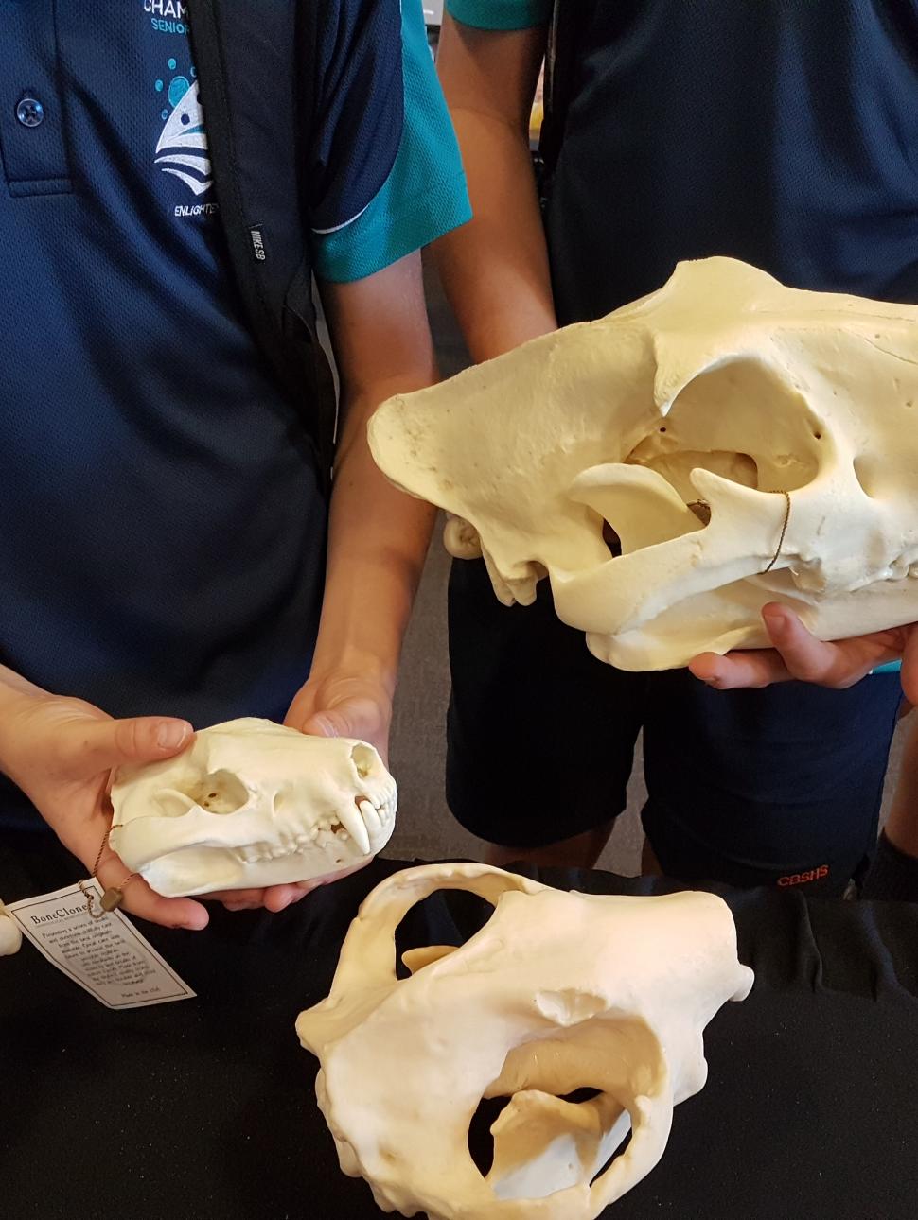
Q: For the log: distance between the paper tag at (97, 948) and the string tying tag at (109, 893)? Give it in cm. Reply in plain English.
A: The 3D distance between the paper tag at (97, 948) and the string tying tag at (109, 893) comes to 5.4 cm.
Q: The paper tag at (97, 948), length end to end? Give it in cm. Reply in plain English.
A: Tip to tip, the paper tag at (97, 948) measures about 9.6 cm.
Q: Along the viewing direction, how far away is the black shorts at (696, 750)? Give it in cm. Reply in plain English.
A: In camera coordinates, the black shorts at (696, 750) has a depth of 88.0 cm.
